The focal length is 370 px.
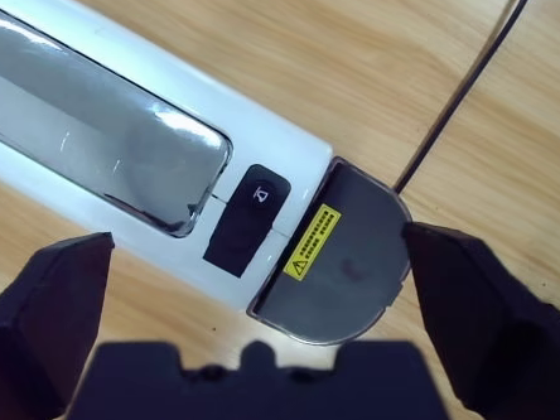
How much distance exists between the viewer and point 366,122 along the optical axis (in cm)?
38.8

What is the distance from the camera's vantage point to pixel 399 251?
0.22 metres

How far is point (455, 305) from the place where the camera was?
0.301 feet

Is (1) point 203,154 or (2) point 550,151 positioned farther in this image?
(2) point 550,151

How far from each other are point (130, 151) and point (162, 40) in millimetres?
271

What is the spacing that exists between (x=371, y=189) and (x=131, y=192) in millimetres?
128

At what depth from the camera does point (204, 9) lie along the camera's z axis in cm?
38.7

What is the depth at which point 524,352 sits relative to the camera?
73 millimetres

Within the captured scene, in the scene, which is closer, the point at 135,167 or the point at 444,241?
the point at 444,241

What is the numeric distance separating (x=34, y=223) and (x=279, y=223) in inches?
13.19

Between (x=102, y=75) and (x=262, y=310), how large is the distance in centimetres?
14.4

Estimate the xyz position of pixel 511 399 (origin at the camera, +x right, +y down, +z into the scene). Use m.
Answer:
(0.047, 0.039, 0.075)

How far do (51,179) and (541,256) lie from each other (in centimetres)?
43.6

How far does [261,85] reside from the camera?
387 millimetres

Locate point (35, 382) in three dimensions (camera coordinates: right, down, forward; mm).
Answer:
(-52, 37, 73)

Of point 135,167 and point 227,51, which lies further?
point 227,51

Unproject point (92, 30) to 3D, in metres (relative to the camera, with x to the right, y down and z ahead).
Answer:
(-0.085, -0.081, 0.174)

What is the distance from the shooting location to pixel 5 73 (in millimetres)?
159

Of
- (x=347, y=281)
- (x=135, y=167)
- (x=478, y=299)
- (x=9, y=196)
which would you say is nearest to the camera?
(x=478, y=299)

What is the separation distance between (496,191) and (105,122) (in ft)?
1.21

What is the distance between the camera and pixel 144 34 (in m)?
0.38

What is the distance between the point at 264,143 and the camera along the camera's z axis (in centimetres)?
16.9

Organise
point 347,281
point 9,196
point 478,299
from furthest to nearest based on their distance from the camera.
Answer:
1. point 9,196
2. point 347,281
3. point 478,299
